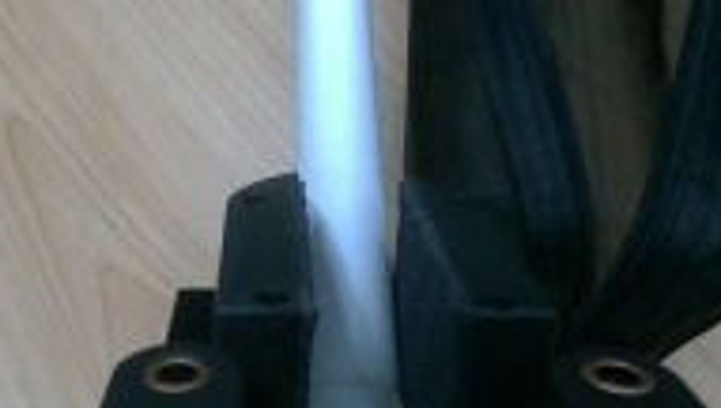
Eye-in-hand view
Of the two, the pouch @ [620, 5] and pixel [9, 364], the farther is the pouch @ [620, 5].
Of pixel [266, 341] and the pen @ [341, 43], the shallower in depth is pixel [266, 341].
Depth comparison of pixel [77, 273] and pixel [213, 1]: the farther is pixel [213, 1].
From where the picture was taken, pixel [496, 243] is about 8.9 cm away.
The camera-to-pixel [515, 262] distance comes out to 8.5 cm.
